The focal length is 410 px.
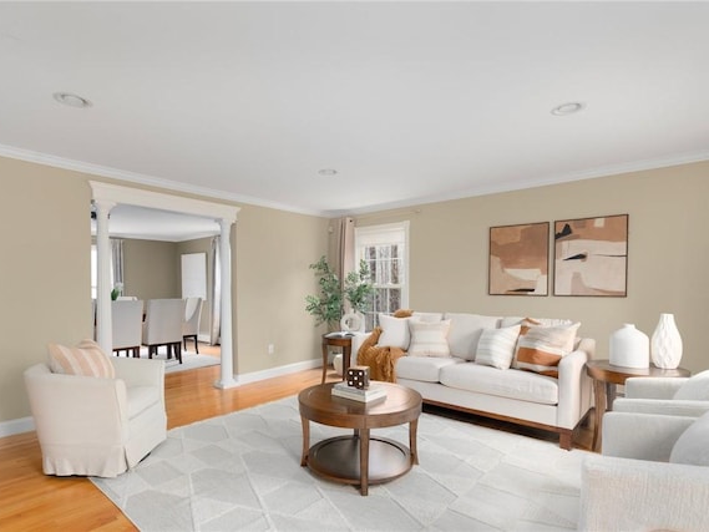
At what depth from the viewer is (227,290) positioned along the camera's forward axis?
198 inches

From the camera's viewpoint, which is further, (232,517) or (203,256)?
(203,256)

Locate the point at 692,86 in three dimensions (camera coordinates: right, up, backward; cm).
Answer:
(197, 105, -245)

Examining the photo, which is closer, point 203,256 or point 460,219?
point 460,219

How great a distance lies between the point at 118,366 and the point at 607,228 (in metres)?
4.61

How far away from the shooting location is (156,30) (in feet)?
5.86

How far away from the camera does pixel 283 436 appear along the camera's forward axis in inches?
130

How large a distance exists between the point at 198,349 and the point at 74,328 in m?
4.20

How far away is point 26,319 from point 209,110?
8.16 feet

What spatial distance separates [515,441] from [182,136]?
11.5 feet

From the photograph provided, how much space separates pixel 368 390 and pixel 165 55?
2.27 meters

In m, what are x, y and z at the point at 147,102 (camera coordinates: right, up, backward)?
(-1.29, 1.02, -2.50)

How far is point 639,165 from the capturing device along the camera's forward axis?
3.95 meters

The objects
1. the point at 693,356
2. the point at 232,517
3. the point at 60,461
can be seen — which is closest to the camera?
the point at 232,517

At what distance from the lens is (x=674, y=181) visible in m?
3.82

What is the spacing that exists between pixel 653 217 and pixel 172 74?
419 cm

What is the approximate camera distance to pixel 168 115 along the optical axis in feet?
8.82

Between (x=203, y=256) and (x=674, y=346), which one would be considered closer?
(x=674, y=346)

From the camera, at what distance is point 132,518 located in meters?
2.13

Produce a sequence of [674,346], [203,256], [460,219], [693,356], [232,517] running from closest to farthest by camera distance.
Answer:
1. [232,517]
2. [674,346]
3. [693,356]
4. [460,219]
5. [203,256]

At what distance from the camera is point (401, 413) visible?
250 centimetres

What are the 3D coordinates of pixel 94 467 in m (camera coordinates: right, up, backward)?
(-1.67, -1.30, -2.55)

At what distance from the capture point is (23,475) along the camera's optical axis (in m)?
2.62
